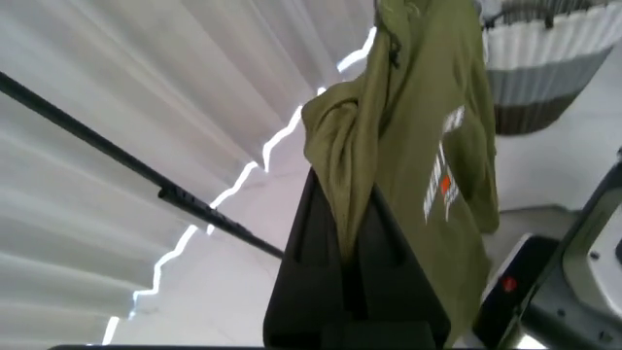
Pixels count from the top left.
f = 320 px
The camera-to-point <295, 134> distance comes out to 159 cm.
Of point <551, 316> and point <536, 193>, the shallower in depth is point <551, 316>.
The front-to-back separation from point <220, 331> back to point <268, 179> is 28 cm.
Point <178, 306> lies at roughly 139 cm from the camera.
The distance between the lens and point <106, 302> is 140 cm.
